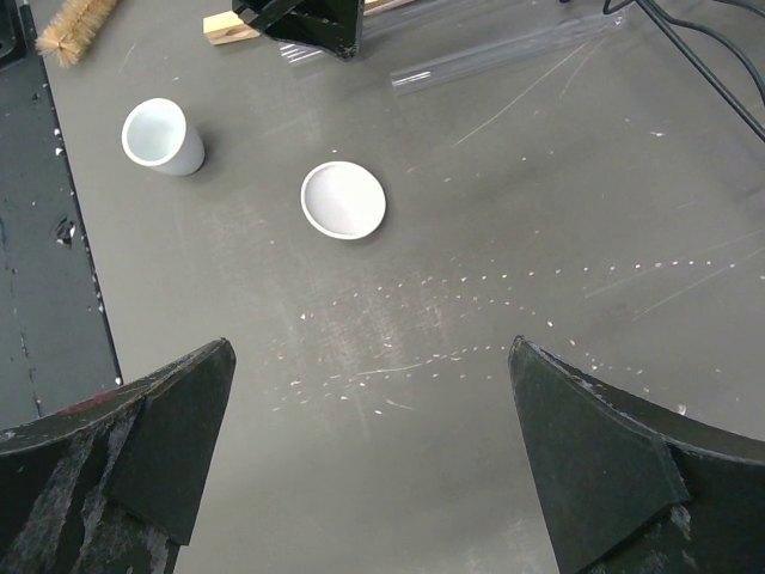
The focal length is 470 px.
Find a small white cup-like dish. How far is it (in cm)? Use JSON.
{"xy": [160, 140], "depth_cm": 30.8}
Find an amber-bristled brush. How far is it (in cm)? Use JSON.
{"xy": [67, 38], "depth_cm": 34.9}
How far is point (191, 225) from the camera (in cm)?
32.3
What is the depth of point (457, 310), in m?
0.280
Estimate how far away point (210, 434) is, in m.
0.131
